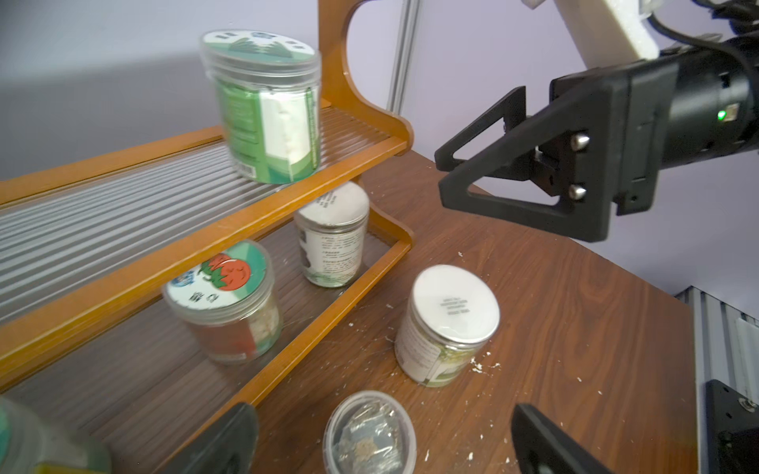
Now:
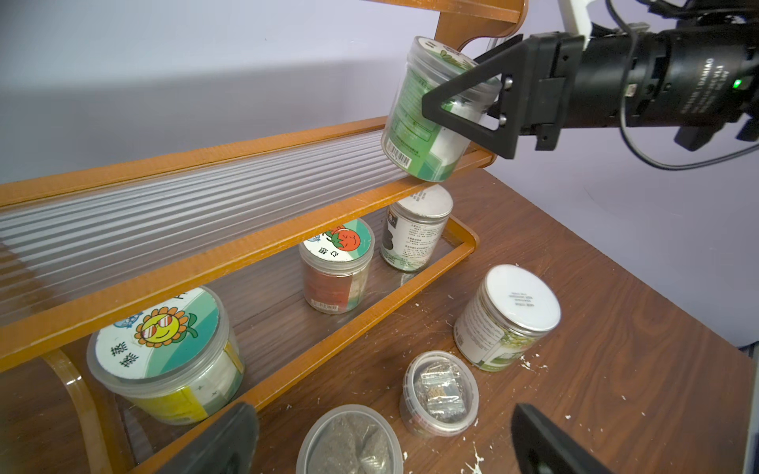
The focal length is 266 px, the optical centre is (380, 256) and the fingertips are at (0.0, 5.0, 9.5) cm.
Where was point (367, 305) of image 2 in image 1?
[287, 340]
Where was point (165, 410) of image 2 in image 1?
out of view
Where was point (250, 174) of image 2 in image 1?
[62, 214]
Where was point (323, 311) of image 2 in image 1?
[226, 363]
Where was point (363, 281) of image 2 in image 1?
[268, 318]
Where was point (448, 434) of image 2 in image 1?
out of view
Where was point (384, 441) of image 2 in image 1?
out of view
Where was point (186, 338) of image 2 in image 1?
out of view
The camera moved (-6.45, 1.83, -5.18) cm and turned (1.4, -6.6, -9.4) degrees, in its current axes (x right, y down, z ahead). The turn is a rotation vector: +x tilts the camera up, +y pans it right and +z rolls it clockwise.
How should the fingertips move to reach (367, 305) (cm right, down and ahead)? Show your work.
In image 1: (287, 340)
Lens distortion: small
Without the rotation = (287, 340) rotated by (-1.4, 6.6, 9.4) degrees = (307, 331)
Shift in x = 307 - 367 = -60 px
Pixels from centre = 307 - 380 = -73 px
Depth = (focal length * move right - pixels from centre * move ahead) / shift = (266 * (-6.45) - (-73) * (-5.18)) / (-60) = (-1715.7 - 378.14) / (-60) = -2093.84 / (-60) = 34.9 cm
Right of the camera: about -1.6 cm
Down from the camera: about 6.0 cm
Offset = (right, down, depth) - fingertips = (-1.6, 6.0, 34.9) - (0.0, 5.0, 9.5) = (-1.6, 1.0, 25.4) cm
Between the fingers? no
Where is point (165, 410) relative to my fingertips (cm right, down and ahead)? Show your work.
In image 1: out of view, so can't triangulate
Depth by eye: about 20.6 cm
Right of the camera: about -16.7 cm
Down from the camera: about 11.1 cm
Offset = (right, down, depth) - fingertips = (-16.7, 11.1, 20.6) - (0.0, 5.0, 9.5) = (-16.7, 6.1, 11.1) cm
Between the fingers? no
